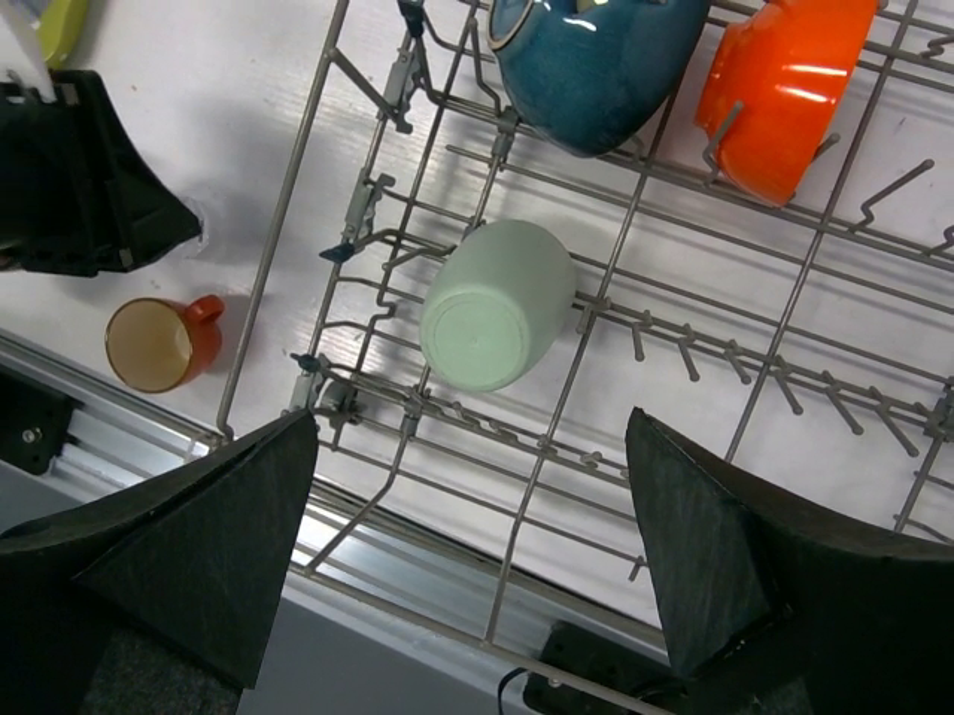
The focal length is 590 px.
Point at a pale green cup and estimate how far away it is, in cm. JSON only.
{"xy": [497, 307], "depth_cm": 25.6}
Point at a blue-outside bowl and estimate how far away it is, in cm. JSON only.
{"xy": [598, 67], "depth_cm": 26.2}
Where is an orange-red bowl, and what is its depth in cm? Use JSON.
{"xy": [781, 90], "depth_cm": 26.2}
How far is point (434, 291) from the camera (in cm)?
26.7
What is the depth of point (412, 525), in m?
0.435
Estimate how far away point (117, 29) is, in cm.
42.5
